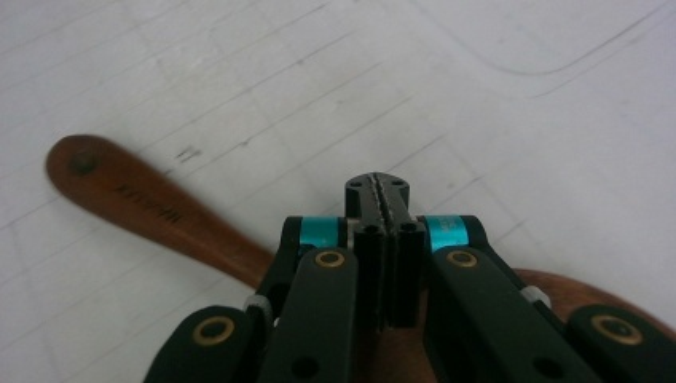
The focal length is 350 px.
Give the depth of the surface at 139,313 relative to the camera. Give it in cm. Return JSON.
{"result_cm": 10.7}
Give the depth of the surface at 624,281 relative to the camera. Give it in cm. Return JSON.
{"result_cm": 10.3}
Give the depth of the surface at 533,225 relative to the camera. Give it in cm. Return JSON.
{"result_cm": 11.0}
Give the depth of the surface at 573,197 relative to the camera. Give it in cm. Return JSON.
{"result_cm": 11.3}
Give the depth of the surface at 246,197 relative to the camera. Give it in cm. Return JSON.
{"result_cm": 11.8}
Give the depth of the surface at 169,238 relative to the camera. Give it in cm. Return JSON.
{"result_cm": 11.0}
Q: distance between the surface at 165,59 and the surface at 573,197 (cm)? Return JSON.
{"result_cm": 16.1}
